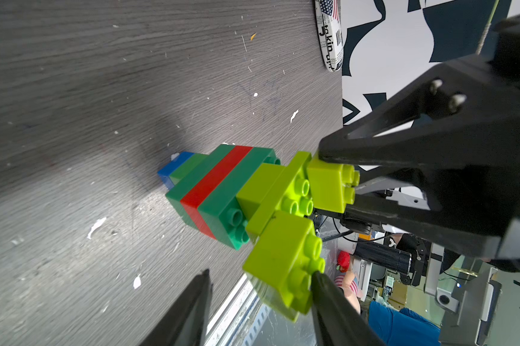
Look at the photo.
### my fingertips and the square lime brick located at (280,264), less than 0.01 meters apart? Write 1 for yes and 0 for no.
0

